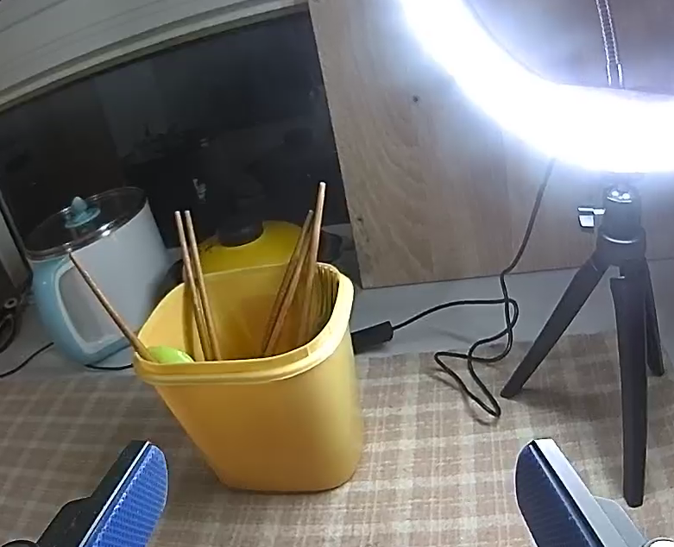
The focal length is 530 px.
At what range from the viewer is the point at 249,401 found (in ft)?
1.029

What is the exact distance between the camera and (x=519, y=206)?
1.770ft

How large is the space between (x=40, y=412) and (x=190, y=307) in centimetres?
28.0

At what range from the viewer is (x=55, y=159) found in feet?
2.333

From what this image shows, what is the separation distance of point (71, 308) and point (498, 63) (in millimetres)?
486

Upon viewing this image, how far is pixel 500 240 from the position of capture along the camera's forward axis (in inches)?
21.97

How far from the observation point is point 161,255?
622 mm

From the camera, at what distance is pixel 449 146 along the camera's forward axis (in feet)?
1.724

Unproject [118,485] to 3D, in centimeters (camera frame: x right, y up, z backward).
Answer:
(-4.3, -4.1, -9.1)

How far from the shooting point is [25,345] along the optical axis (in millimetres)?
661

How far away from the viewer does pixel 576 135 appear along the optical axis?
0.868 feet

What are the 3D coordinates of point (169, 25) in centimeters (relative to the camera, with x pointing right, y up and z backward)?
(-19.2, 28.8, -54.5)

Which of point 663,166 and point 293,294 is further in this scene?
point 293,294

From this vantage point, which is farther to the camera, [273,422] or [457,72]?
[273,422]

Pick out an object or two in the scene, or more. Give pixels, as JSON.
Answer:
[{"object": "green spoon", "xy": [172, 353]}]

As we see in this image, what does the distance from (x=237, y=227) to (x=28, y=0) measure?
42.0 centimetres

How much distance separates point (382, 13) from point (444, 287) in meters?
0.299

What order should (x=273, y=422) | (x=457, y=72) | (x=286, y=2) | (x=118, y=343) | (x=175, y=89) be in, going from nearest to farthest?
(x=457, y=72), (x=273, y=422), (x=286, y=2), (x=118, y=343), (x=175, y=89)
